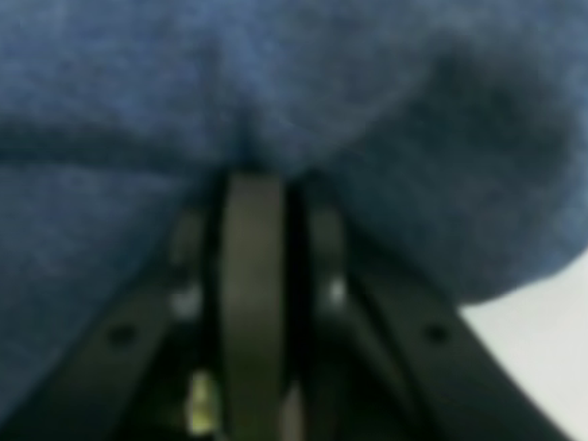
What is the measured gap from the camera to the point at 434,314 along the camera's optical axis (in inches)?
3.42

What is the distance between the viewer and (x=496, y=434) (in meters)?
0.067

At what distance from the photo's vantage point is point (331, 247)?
9.6 cm

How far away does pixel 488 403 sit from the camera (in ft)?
0.236

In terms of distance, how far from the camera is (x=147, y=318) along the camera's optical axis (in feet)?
0.283

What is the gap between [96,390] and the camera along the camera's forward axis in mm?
74

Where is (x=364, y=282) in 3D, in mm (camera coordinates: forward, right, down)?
(92, 9, 8)

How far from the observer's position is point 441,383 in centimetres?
7.5

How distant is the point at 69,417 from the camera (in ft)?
0.229

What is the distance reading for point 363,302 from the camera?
0.092m
